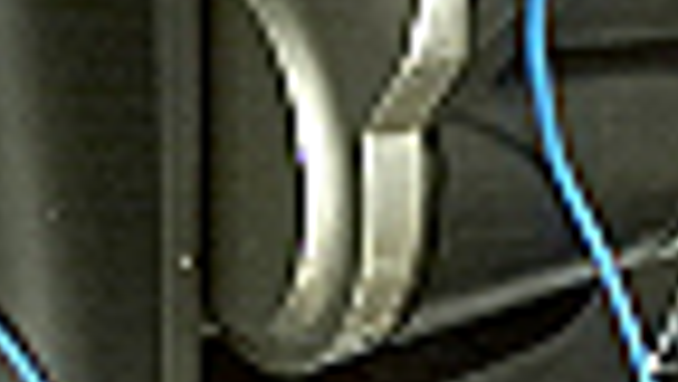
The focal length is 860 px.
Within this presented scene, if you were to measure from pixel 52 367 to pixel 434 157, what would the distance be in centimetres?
13.5

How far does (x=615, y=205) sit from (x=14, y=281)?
0.582 ft

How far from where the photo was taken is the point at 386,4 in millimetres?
186

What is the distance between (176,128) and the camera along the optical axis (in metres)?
0.23

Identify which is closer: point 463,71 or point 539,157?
point 463,71

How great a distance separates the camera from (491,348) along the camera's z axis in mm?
350

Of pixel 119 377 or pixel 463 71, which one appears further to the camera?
pixel 119 377

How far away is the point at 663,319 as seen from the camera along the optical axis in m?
0.45

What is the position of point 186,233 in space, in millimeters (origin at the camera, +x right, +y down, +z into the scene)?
(-41, 12, 241)

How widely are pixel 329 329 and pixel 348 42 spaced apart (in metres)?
0.07

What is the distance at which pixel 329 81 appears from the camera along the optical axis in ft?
0.66

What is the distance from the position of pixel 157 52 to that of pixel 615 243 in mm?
148

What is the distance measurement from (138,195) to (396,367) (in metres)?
0.14

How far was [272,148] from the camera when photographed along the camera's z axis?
21.4cm

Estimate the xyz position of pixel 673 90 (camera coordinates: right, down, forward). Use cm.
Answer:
(10.2, -3.1, 25.6)

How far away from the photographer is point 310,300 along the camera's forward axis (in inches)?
8.56

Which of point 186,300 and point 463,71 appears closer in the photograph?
point 463,71

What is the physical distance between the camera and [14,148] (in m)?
0.25

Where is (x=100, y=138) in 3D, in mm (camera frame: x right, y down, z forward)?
(-63, -13, 242)

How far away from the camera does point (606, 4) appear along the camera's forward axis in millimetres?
195
